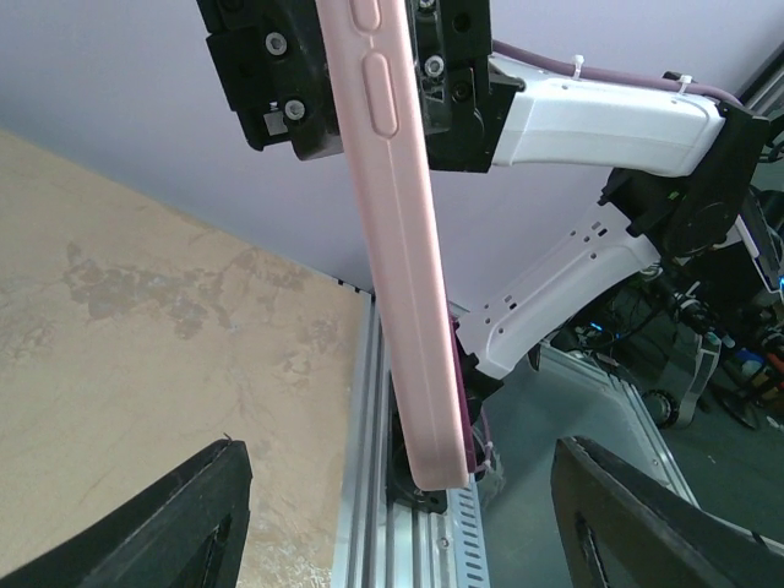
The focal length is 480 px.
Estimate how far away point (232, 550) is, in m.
0.09
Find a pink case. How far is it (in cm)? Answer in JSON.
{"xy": [365, 31], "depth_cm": 6.5}
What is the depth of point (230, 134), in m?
0.68
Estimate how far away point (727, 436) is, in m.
2.90
